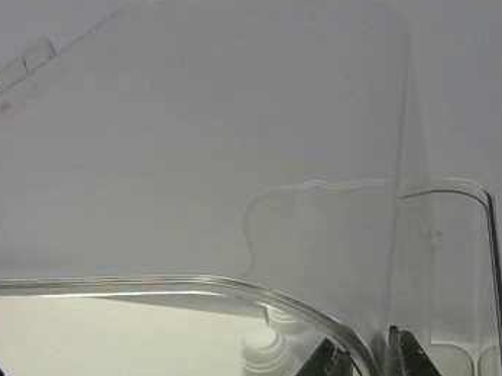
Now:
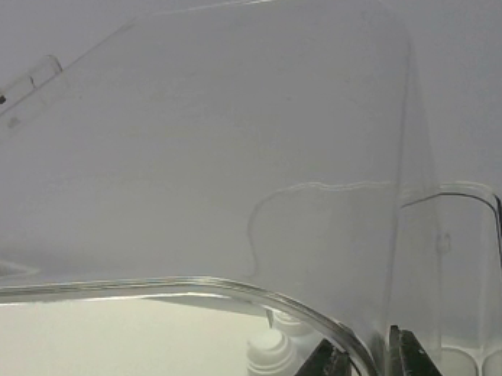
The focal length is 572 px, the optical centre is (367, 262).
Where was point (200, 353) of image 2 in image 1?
[193, 354]
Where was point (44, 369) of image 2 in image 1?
[37, 375]
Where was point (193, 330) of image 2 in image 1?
[185, 332]
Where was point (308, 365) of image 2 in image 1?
on the gripper
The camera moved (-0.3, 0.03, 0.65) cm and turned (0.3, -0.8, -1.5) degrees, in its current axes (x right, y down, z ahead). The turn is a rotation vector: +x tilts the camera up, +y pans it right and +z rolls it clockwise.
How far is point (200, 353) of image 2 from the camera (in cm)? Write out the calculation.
Same point in image 1: (193, 354)
Lens distortion: small
Corrected for the turn = (193, 354) rotated by (-0.3, 0.8, 1.5) degrees = (199, 352)
Shift in x = 199 − 200 = -1 px, too small to triangulate
Estimated depth ≈ 71.3 cm
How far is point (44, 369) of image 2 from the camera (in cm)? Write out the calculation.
Same point in image 1: (37, 375)
Lens distortion: small
Corrected for the turn = (37, 375) rotated by (-0.3, 0.8, 1.5) degrees = (44, 369)
Shift in x = 44 − 44 = 0 px, too small to triangulate
Estimated depth ≈ 71.2 cm
